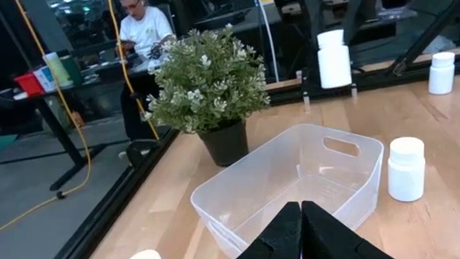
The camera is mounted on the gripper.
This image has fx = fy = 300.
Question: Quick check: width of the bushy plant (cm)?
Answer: 15 cm wide.

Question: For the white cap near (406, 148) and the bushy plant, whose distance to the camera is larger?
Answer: That would be the bushy plant.

